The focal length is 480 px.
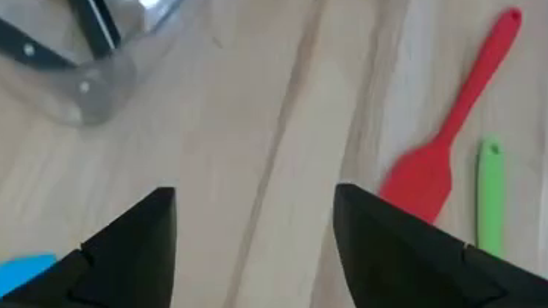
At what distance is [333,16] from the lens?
333mm

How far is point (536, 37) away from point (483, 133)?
0.327ft

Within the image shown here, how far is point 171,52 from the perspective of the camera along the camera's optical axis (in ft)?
0.954

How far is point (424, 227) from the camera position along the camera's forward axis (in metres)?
0.087

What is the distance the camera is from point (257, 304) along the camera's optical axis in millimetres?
263

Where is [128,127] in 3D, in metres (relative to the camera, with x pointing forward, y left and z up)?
(0.270, 0.085, 0.015)

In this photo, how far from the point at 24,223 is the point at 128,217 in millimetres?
187

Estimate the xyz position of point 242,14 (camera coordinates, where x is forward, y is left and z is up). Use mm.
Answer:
(314, 22, 94)

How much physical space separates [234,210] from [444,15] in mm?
216

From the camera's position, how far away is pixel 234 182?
10.98 inches

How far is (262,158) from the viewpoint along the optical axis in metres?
0.288

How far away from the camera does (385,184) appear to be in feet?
0.996

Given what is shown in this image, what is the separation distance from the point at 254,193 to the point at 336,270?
6.3 cm

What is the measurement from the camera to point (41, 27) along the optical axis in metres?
0.273

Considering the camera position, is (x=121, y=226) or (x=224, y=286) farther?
(x=224, y=286)

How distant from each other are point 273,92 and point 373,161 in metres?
0.075

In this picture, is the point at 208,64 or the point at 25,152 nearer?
the point at 25,152

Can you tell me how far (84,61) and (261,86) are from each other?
11.1 cm

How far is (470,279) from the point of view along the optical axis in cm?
6.9

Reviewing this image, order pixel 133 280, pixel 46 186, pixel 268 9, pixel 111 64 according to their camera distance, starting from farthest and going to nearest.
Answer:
pixel 268 9
pixel 111 64
pixel 46 186
pixel 133 280

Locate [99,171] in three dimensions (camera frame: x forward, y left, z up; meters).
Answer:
(0.258, 0.098, -0.010)

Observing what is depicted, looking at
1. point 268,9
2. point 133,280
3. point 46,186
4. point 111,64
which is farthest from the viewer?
point 268,9

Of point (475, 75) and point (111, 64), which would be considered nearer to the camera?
point (111, 64)
